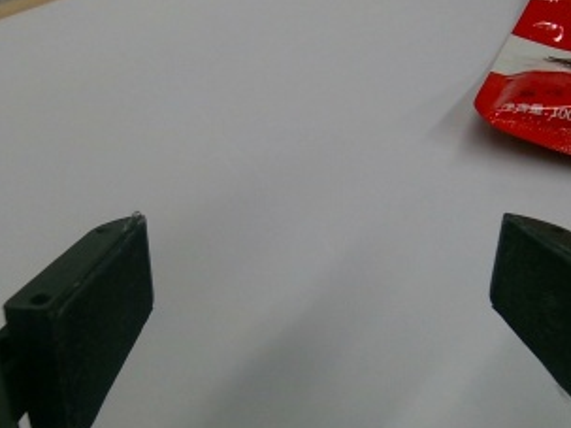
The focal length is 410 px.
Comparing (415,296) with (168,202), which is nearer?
(415,296)

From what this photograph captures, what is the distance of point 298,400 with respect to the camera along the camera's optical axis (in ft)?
0.46

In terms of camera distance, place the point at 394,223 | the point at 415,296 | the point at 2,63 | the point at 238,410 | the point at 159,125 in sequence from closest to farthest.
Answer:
the point at 238,410 → the point at 415,296 → the point at 394,223 → the point at 159,125 → the point at 2,63

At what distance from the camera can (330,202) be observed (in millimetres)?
193

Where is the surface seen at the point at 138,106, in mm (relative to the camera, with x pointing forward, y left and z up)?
(245, 89, 65)

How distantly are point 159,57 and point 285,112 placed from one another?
109 millimetres

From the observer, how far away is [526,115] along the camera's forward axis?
19.7cm

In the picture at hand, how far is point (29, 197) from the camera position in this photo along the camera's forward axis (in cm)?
20.2

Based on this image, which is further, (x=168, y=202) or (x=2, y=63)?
(x=2, y=63)

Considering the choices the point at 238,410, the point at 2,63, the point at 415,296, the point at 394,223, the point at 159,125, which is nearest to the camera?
the point at 238,410

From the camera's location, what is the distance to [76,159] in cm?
21.8

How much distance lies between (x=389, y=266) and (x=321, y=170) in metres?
0.06

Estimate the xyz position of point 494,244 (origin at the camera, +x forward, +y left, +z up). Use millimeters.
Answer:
(176, -89, -13)

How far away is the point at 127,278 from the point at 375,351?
0.327ft

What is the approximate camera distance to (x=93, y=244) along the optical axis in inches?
3.17

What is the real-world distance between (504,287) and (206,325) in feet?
0.35

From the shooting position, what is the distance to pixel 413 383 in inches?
5.57

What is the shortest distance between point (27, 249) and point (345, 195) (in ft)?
0.49

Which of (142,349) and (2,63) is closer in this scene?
(142,349)

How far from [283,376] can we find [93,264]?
9.3cm

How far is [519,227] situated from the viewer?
9.0 centimetres

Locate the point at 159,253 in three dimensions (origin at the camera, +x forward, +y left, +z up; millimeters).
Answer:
(178, 56, -17)

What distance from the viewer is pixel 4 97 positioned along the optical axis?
0.26 m
